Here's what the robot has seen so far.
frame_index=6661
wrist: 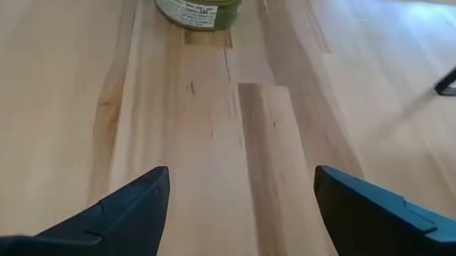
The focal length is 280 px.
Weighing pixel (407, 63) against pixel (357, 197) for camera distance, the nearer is pixel (357, 197).
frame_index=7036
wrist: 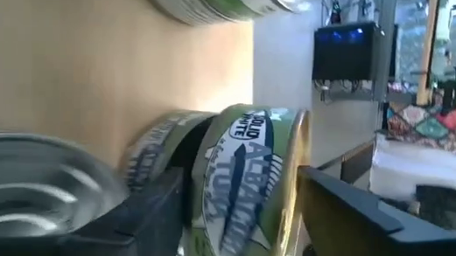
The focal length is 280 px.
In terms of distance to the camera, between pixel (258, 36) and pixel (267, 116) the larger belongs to pixel (258, 36).
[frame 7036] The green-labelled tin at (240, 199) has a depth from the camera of 89 millimetres.
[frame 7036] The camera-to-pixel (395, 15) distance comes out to 2431 millimetres.
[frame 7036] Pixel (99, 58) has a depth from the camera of 125 millimetres.
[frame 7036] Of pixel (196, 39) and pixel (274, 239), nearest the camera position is pixel (274, 239).
